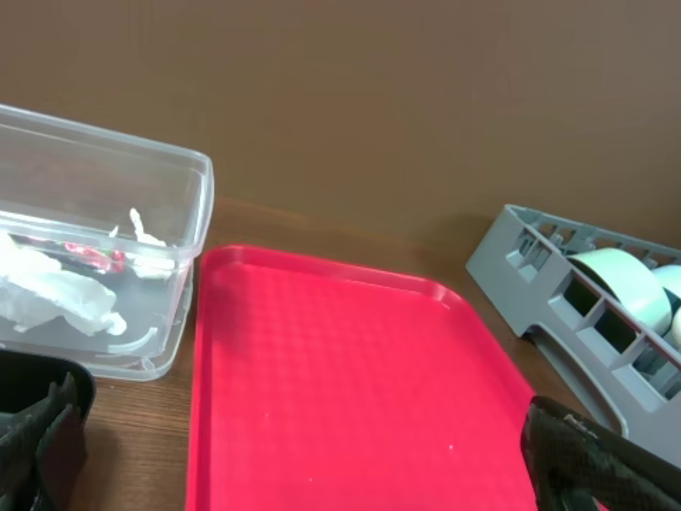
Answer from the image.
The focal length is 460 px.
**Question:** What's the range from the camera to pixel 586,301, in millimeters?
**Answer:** 476 mm

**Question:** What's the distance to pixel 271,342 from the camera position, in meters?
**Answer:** 0.378 m

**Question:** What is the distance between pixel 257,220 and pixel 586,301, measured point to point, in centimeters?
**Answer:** 37.1 cm

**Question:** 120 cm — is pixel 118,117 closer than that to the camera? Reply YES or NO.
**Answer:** YES

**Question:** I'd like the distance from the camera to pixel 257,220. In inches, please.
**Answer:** 22.5 in

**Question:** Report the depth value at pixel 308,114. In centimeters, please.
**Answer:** 56.4 cm

